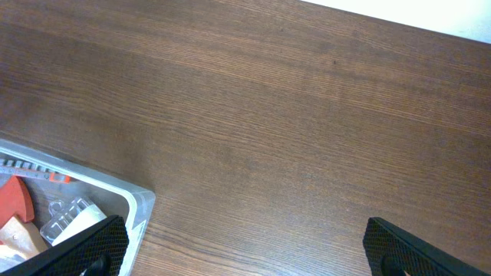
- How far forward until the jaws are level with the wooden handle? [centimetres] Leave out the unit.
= 17.3
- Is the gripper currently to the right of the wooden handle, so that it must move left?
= yes
